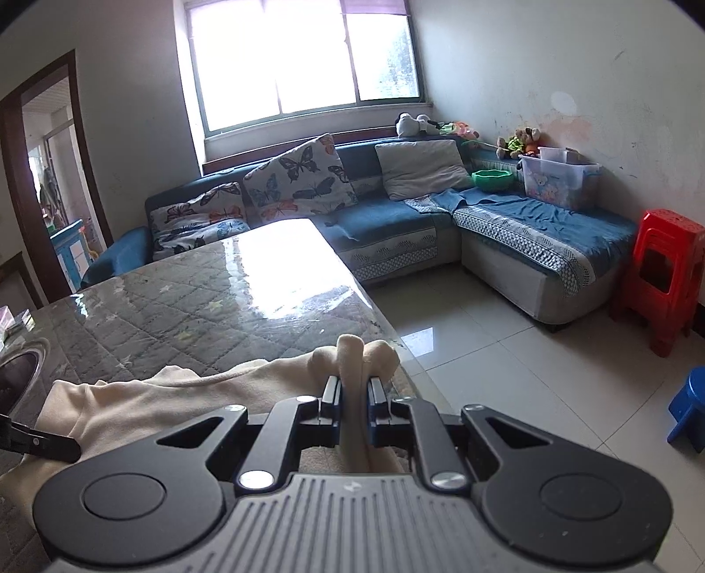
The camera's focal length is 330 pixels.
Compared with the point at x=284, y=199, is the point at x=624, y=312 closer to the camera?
Yes
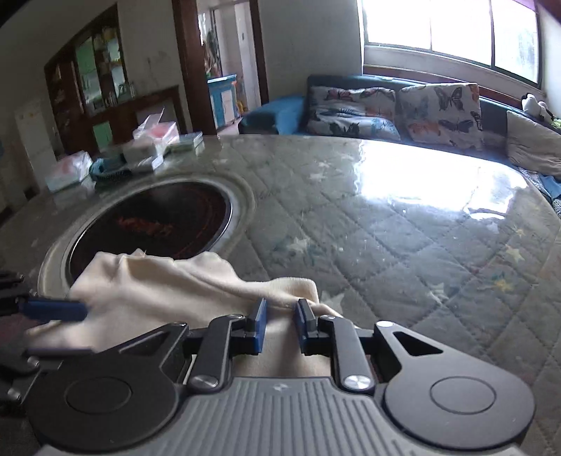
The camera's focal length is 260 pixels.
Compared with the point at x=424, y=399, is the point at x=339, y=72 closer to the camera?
No
